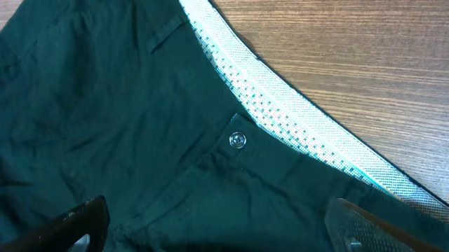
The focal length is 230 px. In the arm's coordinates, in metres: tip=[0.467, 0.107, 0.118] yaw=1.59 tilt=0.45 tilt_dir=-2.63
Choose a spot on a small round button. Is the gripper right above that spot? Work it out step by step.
Small round button: pixel (237, 138)
Spot straight below the gripper: (252, 157)
Error right in the image ≈ -0.015 m
Error up in the image ≈ 0.017 m
Image right, in the arm's axes = (cos(yaw), sin(yaw)) = (cos(1.59), sin(1.59)) = (-0.019, 1.000)
Image up, in the arm's axes = (-sin(yaw), cos(yaw)) = (-1.000, -0.019)
Move = error right * image right + error up * image up = -0.015 * (-0.019, 1.000) + 0.017 * (-1.000, -0.019) = (-0.017, -0.015) m
Target = tip + move = (0.467, 0.107) + (-0.017, -0.015) = (0.450, 0.092) m
Length of the move = sqrt((-0.017)^2 + (-0.015)^2) = 0.023 m
Lined up (within 0.02 m)? 0.023 >= 0.02, so no
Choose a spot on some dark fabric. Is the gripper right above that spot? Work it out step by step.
Dark fabric: pixel (121, 106)
Spot straight below the gripper: (252, 157)
Error right in the image ≈ -0.145 m
Error up in the image ≈ 0.050 m
Image right, in the arm's axes = (cos(yaw), sin(yaw)) = (cos(1.59), sin(1.59)) = (-0.019, 1.000)
Image up, in the arm's axes = (-sin(yaw), cos(yaw)) = (-1.000, -0.019)
Move = error right * image right + error up * image up = -0.145 * (-0.019, 1.000) + 0.050 * (-1.000, -0.019) = (-0.047, -0.146) m
Target = tip + move = (0.467, 0.107) + (-0.047, -0.146) = (0.420, -0.039) m
Length of the move = sqrt((-0.047)^2 + (-0.146)^2) = 0.153 m
Lined up (within 0.02 m)? 0.153 >= 0.02, so no
